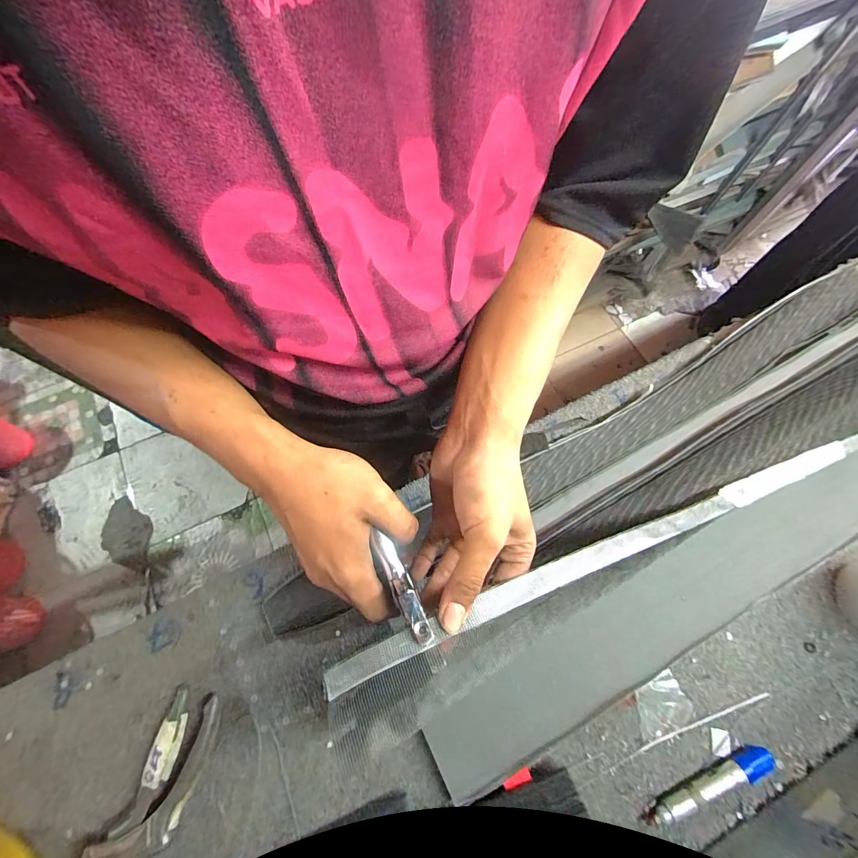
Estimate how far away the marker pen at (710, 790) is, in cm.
34.5
